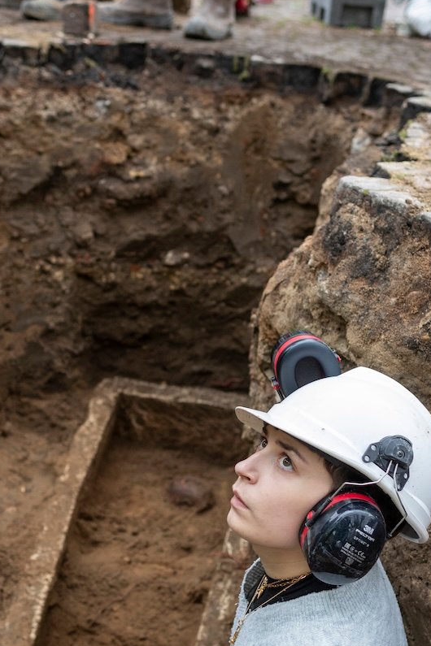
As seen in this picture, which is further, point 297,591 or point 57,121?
point 57,121

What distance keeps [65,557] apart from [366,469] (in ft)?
8.33

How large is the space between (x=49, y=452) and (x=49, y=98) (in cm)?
211

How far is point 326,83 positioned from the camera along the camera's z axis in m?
4.90

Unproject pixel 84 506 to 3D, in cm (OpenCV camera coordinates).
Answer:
(-70, 98, 401)

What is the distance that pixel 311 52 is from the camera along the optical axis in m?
5.69

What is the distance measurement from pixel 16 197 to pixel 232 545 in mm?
2533

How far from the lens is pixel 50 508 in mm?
3688

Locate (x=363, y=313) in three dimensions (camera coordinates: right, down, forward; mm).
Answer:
(452, -27, 2382)

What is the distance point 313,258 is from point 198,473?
7.30 feet

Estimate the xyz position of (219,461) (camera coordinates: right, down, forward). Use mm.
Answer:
(21, 849, 4649)

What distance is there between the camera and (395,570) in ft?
7.01

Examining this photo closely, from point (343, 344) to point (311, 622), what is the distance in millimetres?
1110

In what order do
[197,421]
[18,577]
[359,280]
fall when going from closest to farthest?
[359,280]
[18,577]
[197,421]

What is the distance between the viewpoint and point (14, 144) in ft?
15.0

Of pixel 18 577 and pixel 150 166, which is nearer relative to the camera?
pixel 18 577

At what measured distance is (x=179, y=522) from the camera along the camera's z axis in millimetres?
4094

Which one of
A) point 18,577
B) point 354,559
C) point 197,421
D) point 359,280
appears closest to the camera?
point 354,559

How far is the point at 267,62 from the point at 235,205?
925mm

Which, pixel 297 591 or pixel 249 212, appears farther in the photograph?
pixel 249 212

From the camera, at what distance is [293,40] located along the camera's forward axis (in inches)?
245

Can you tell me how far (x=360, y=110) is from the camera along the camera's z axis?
4816mm

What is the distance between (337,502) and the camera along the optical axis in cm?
147
